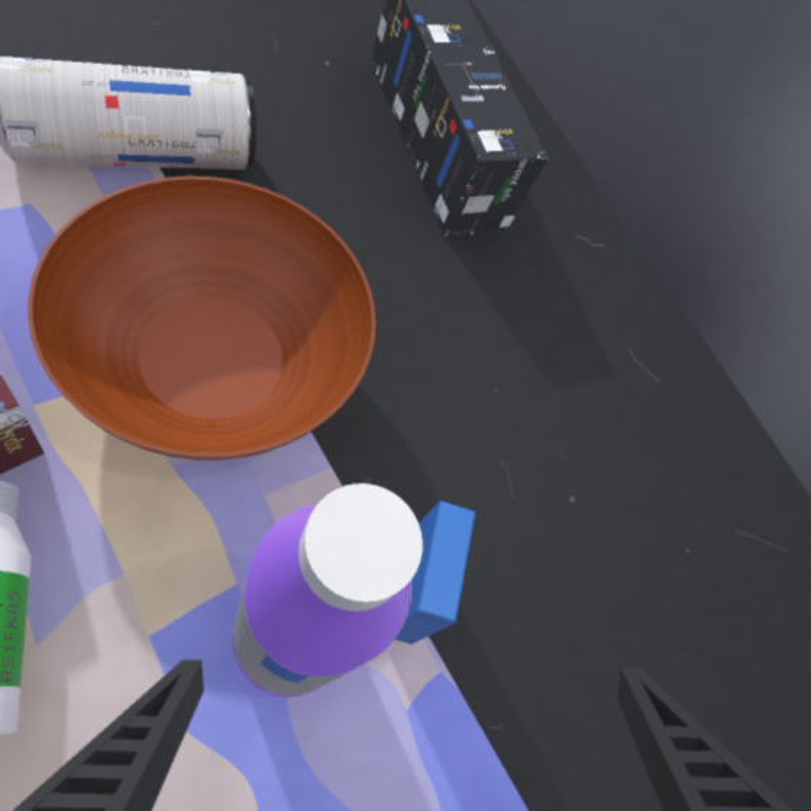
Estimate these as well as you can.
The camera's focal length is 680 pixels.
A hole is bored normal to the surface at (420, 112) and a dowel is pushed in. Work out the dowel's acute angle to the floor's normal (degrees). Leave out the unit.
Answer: 90
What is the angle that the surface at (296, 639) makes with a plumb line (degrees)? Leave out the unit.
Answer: 22
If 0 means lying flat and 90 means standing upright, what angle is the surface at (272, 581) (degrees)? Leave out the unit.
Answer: 68
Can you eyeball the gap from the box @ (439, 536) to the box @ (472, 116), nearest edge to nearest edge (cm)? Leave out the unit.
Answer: 20.9
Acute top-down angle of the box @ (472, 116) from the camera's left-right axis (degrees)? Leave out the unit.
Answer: 71
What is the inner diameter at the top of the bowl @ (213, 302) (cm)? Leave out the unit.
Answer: 15.2
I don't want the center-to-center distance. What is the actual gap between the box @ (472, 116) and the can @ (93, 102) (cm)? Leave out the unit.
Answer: 11.0
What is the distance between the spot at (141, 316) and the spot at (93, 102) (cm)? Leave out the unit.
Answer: 11.7
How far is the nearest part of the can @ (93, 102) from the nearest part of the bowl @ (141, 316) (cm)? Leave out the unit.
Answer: 4.6
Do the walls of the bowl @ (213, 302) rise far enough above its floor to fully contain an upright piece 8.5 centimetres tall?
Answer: No.
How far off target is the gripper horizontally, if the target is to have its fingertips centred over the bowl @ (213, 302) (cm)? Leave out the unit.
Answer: 18.4
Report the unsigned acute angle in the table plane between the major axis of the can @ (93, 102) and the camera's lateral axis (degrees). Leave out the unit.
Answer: 13
